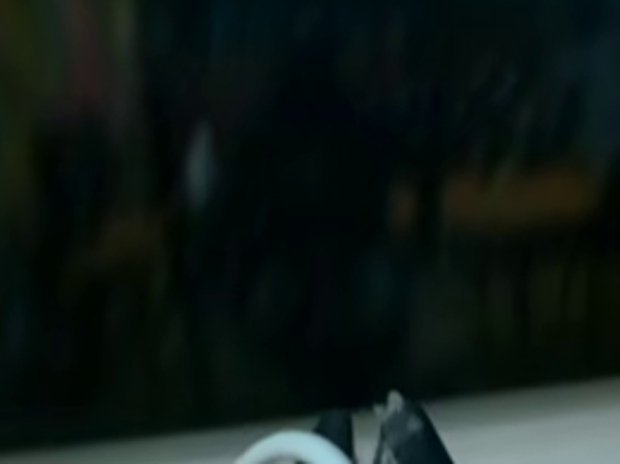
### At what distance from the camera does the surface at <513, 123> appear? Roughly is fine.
58 cm

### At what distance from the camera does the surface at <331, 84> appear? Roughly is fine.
58 cm

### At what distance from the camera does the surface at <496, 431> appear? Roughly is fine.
61 cm

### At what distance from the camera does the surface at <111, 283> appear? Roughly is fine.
62 cm

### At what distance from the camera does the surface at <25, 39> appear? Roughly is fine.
57 cm

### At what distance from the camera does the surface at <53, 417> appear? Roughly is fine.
65 cm

